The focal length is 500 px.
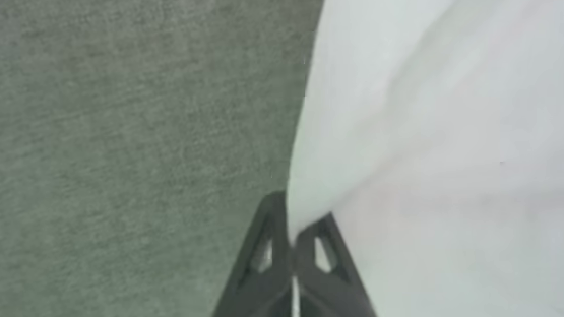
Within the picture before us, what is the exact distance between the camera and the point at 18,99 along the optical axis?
129 mm

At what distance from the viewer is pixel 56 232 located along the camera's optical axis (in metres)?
0.13

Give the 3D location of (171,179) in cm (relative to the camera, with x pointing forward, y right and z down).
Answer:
(13.2, -2.9, 0.5)

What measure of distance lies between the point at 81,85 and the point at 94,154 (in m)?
0.02

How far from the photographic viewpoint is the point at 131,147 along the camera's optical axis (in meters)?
0.13

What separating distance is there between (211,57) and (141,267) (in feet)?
0.19

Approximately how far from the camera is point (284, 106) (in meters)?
0.13

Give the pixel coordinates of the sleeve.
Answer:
(488, 157)

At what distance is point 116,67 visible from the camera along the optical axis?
0.423ft

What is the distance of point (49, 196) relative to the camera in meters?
0.13

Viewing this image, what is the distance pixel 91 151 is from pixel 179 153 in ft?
0.07

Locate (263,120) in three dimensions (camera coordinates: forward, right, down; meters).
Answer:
(0.131, -0.005, -0.010)

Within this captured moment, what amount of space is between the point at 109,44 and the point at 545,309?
13.9cm

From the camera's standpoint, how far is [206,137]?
0.13 m

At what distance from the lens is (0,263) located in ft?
0.44
